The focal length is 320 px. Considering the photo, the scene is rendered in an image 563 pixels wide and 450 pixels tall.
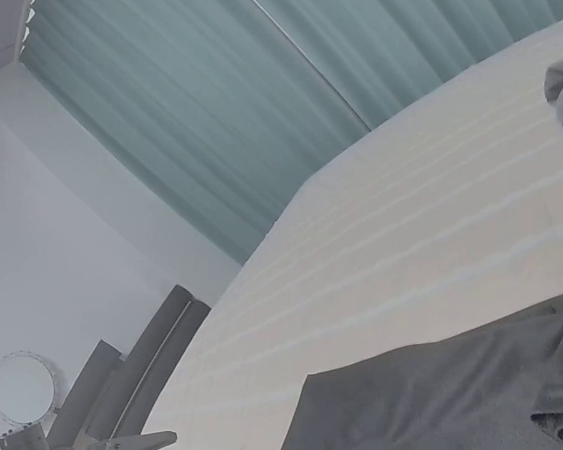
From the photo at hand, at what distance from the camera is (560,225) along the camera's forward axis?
18.7 centimetres

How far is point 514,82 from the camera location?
1.755ft

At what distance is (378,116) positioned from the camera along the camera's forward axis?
61.57 inches

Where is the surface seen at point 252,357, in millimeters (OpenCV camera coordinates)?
(-53, 200, 491)

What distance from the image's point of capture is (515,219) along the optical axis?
233mm

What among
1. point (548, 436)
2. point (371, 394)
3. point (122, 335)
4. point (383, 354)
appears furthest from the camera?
point (122, 335)

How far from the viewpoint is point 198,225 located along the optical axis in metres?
2.697

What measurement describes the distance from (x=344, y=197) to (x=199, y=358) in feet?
1.714

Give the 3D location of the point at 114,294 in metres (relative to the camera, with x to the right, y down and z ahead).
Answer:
(-1.206, 0.414, 2.309)

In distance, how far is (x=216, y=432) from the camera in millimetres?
413

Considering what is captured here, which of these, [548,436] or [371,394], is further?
[371,394]

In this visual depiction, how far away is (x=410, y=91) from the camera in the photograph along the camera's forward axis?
1.423 metres

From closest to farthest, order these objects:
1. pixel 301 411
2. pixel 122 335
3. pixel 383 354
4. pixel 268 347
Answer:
pixel 383 354
pixel 301 411
pixel 268 347
pixel 122 335

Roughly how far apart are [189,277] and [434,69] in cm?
211.1

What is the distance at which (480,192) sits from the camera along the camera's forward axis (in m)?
0.316

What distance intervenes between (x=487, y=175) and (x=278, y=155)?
1703mm

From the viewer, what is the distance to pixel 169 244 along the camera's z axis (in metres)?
2.584

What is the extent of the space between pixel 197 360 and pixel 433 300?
0.694 m

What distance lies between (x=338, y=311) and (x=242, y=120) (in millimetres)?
1752

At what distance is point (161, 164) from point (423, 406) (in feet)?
8.341

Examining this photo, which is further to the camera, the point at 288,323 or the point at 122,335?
the point at 122,335

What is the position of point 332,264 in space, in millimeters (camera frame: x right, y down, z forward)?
(76, 59, 500)

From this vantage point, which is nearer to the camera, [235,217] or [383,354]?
[383,354]
